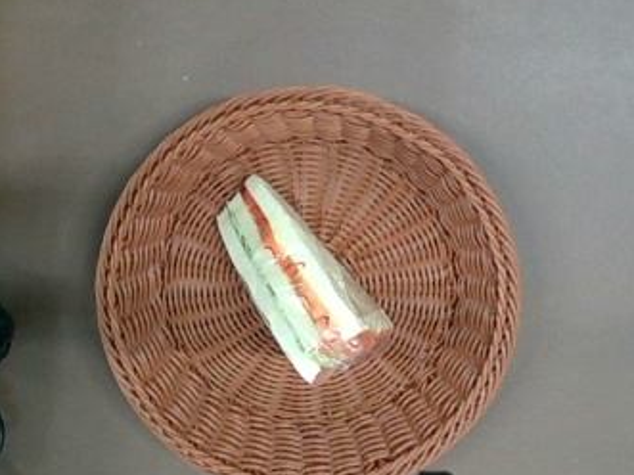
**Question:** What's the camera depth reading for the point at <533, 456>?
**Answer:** 0.59 metres

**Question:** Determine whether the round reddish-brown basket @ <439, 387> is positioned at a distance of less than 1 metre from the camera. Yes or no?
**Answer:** yes

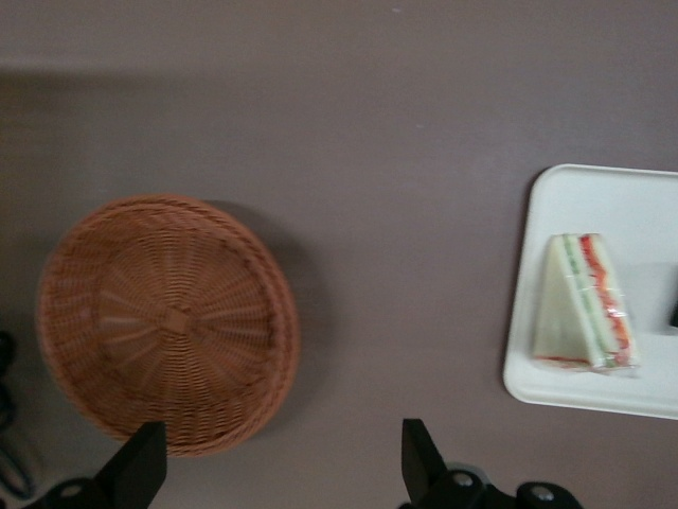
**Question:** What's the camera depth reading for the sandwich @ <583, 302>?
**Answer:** 0.39 metres

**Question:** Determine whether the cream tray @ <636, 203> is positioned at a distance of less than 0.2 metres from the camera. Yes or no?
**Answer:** no

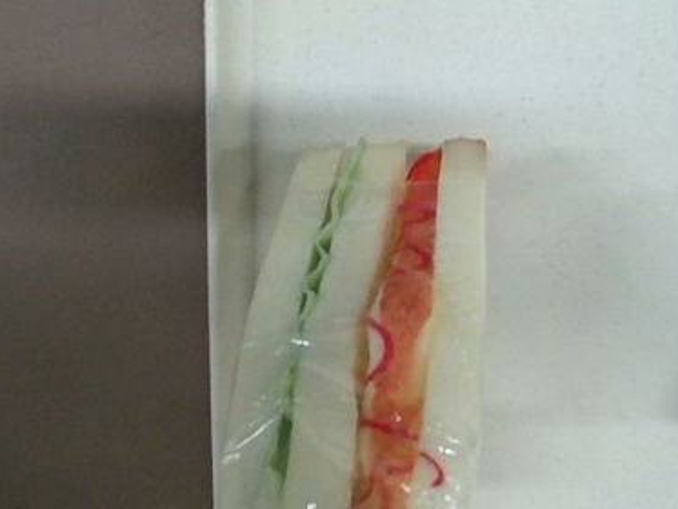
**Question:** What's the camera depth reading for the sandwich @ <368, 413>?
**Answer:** 0.12 metres

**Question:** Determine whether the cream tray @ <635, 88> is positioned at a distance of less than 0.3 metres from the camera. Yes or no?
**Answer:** yes

